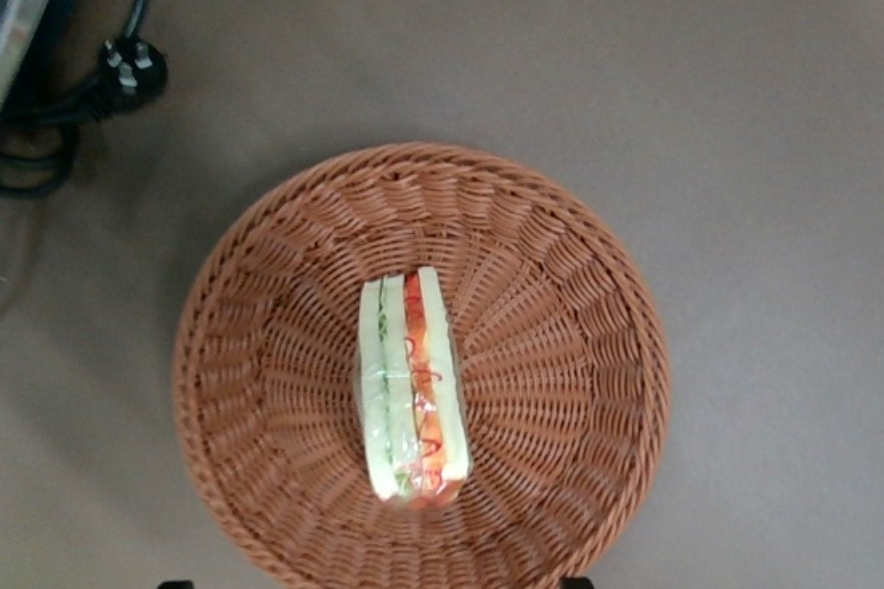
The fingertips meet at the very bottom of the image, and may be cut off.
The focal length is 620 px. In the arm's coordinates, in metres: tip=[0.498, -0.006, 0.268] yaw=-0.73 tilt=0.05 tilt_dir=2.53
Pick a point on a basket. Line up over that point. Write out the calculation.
Basket: at (557, 334)
Where the gripper would land: (445, 437)
Offset right in the image ~ 0.066 m
Offset up in the image ~ 0.040 m
Image right, in the arm's axes = (cos(yaw), sin(yaw)) = (cos(-0.73), sin(-0.73)) = (0.745, -0.667)
Image up, in the arm's axes = (-sin(yaw), cos(yaw)) = (0.667, 0.745)
Move = offset right * image right + offset up * image up = 0.066 * (0.745, -0.667) + 0.040 * (0.667, 0.745) = (0.076, -0.014) m
New position = tip + move = (0.498, -0.006) + (0.076, -0.014) = (0.574, -0.020) m
Distance to move = sqrt(0.076**2 + (-0.014)**2) = 0.077 m
Lined up before the move (within 0.02 m)? 0.077 >= 0.02, so no
